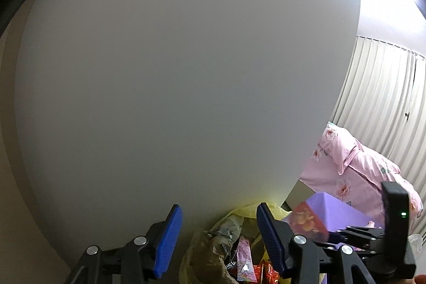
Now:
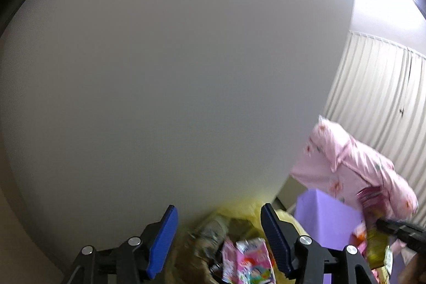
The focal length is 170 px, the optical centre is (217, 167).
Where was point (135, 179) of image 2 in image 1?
[157, 178]
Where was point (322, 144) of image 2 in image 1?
[329, 148]
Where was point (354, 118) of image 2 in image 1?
[361, 123]
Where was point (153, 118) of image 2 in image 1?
[178, 120]
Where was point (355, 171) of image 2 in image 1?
[362, 174]
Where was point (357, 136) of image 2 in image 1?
[364, 140]
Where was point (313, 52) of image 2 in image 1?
[323, 61]
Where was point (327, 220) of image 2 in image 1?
[334, 222]
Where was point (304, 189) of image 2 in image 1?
[312, 193]
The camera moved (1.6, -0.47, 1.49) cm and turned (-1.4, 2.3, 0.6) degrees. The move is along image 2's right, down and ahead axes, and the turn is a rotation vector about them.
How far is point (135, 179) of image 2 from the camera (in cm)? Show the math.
In image 1: (157, 178)
Lens distortion: too large to triangulate
Depth ≈ 20.6 cm
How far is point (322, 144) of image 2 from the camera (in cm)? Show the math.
In image 1: (329, 148)
Lens distortion: too large to triangulate
Depth ≈ 81.8 cm
